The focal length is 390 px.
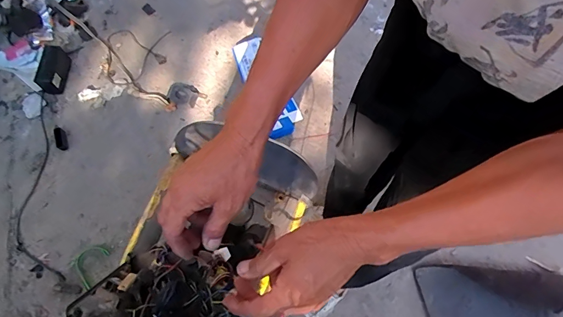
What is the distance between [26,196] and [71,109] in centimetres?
30.8

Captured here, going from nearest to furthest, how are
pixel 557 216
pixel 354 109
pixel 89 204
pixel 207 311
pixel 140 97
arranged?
pixel 557 216
pixel 207 311
pixel 354 109
pixel 89 204
pixel 140 97

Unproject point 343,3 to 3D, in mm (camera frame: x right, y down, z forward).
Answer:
(60, -151, 383)

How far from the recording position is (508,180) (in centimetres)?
34.6

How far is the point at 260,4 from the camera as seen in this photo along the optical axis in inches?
61.12

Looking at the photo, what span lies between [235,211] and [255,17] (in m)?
1.290

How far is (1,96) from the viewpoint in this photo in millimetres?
1224

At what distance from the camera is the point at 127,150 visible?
1242mm

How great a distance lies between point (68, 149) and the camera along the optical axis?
3.976ft

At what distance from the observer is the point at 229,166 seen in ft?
1.285

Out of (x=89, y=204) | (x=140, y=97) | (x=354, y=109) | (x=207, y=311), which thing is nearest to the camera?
(x=207, y=311)

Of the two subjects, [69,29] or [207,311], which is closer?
[207,311]

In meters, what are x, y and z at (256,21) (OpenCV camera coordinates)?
(-0.098, -0.541, 1.532)

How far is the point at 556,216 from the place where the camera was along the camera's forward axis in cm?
32.6

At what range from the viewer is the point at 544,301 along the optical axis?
123.6cm

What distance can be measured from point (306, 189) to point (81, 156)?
84.7 cm

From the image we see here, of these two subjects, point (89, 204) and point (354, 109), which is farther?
point (89, 204)

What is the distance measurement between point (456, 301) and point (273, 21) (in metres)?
1.133

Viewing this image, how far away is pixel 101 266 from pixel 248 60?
82.1 cm

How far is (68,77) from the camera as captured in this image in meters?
1.283

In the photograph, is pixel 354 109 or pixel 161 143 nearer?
pixel 354 109

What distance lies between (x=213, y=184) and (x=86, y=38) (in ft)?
3.991

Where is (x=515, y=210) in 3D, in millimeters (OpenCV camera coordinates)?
(197, 44, 338)
